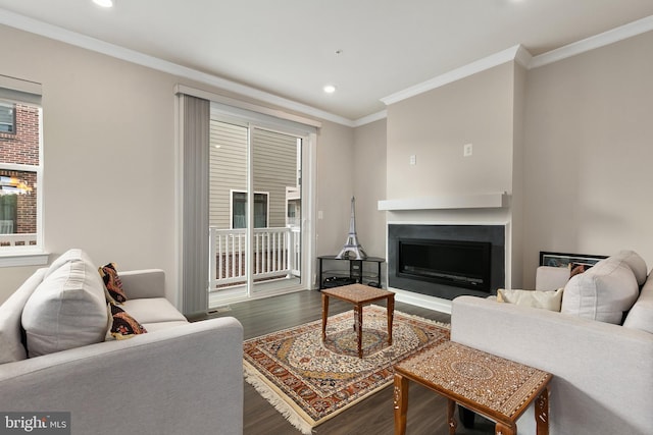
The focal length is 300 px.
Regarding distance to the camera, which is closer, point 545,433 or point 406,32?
point 545,433

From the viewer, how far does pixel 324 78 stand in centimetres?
374

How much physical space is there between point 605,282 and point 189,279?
3571mm

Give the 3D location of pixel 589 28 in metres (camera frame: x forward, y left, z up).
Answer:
(2.74, -2.39, 1.72)

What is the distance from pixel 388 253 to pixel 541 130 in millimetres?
2282

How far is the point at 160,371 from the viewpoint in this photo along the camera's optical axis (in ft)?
3.82

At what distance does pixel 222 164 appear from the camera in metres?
4.52

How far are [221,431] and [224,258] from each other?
3.56 meters

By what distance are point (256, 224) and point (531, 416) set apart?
3808mm

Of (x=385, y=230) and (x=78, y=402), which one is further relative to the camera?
(x=385, y=230)

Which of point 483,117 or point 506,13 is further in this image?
point 483,117

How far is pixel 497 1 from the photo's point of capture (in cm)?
239

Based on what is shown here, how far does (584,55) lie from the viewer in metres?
3.00

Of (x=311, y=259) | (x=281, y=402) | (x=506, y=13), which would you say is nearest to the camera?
(x=281, y=402)

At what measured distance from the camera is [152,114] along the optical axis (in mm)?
3293

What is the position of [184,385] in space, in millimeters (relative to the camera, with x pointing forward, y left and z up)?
(1211, 571, -675)

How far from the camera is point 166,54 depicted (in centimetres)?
319

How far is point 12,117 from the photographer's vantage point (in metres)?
2.66

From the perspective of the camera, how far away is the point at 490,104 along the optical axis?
331 cm

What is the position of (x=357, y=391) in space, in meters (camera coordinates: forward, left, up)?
(1.96, -0.20, -1.14)

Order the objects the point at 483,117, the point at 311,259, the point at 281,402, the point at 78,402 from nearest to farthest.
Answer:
the point at 78,402, the point at 281,402, the point at 483,117, the point at 311,259

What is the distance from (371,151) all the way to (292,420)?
13.7ft

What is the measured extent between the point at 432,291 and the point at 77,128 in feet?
13.7
